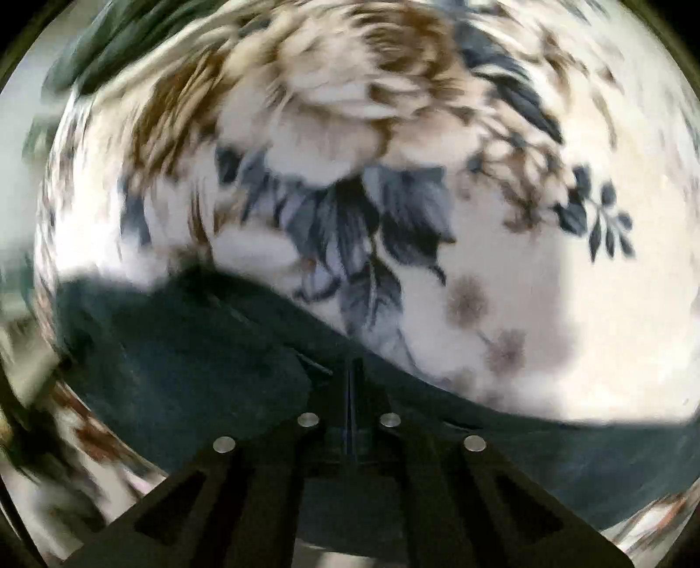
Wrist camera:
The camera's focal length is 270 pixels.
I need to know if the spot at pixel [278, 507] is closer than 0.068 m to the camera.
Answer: yes
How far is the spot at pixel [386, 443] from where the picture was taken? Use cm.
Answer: 7.3 cm
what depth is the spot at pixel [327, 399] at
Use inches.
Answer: 3.7 in
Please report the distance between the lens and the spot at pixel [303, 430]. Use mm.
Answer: 75 mm
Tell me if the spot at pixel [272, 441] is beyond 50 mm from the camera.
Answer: yes
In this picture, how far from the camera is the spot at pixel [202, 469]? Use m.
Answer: 0.051 m
